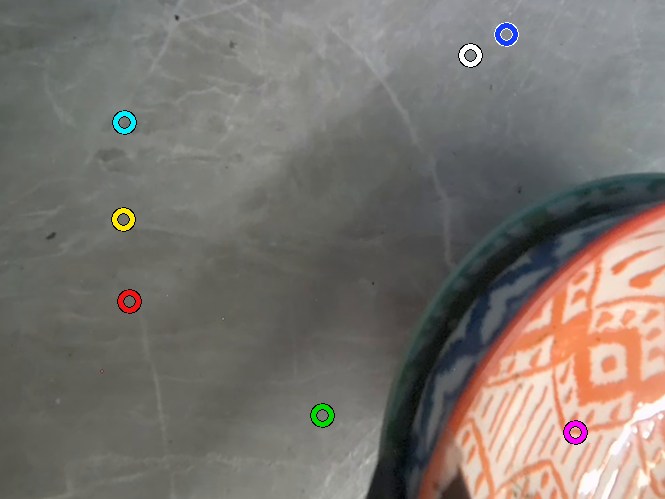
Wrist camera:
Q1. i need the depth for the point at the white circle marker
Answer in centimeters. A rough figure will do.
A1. about 15 cm

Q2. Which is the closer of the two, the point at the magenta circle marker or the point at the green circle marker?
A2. the point at the magenta circle marker

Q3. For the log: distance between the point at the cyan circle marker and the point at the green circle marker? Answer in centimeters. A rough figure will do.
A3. about 10 cm

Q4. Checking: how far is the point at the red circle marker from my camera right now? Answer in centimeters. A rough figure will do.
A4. about 17 cm

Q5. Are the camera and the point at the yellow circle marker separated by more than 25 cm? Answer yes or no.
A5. no

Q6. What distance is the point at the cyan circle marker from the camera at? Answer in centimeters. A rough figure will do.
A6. about 16 cm

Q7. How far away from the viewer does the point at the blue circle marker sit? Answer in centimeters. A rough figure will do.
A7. about 15 cm

